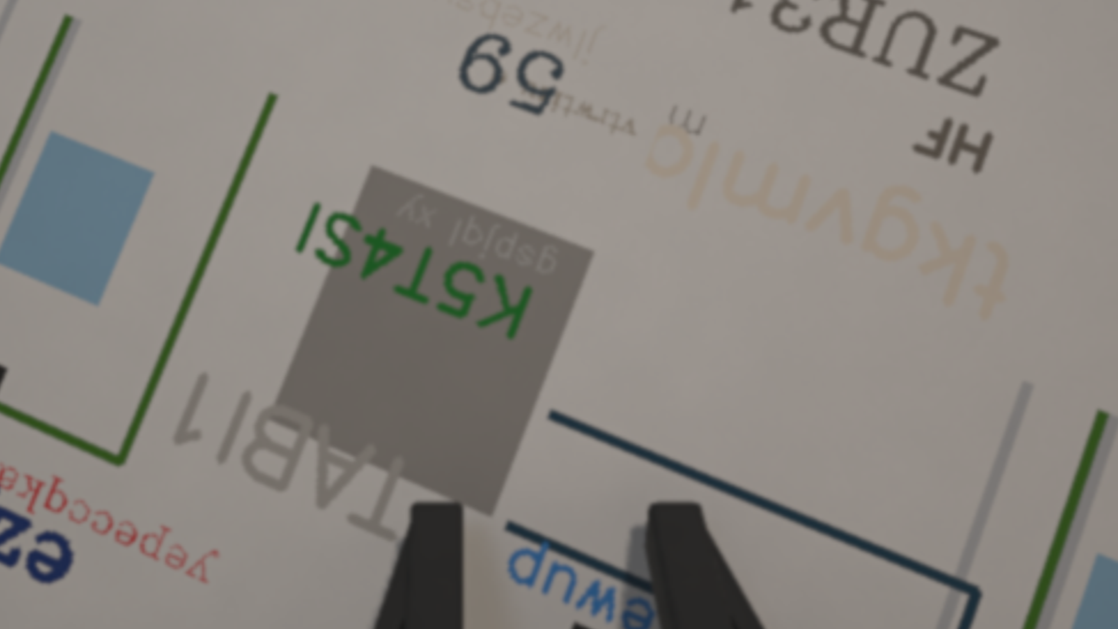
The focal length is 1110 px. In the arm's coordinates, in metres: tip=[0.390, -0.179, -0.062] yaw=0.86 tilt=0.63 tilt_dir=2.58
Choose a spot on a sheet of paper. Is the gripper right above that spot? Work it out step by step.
Sheet of paper: at (508, 196)
Spot straight below the gripper: (555, 516)
Error right in the picture: about -0.005 m
Error up in the picture: about 0.037 m
Picture right, in the arm's axes = (cos(yaw), sin(yaw)) = (cos(0.86), sin(0.86)) = (0.652, 0.758)
Picture up, in the arm's axes = (-sin(yaw), cos(yaw)) = (-0.758, 0.652)
Move = error right * picture right + error up * picture up = -0.005 * (0.652, 0.758) + 0.037 * (-0.758, 0.652) = (-0.031, 0.020) m
Goal = tip + move = (0.390, -0.179) + (-0.031, 0.020) = (0.359, -0.159) m
Distance to move = sqrt((-0.031)^2 + 0.020^2) = 0.037 m
Lined up (within 0.02 m)? 0.037 >= 0.02, so no
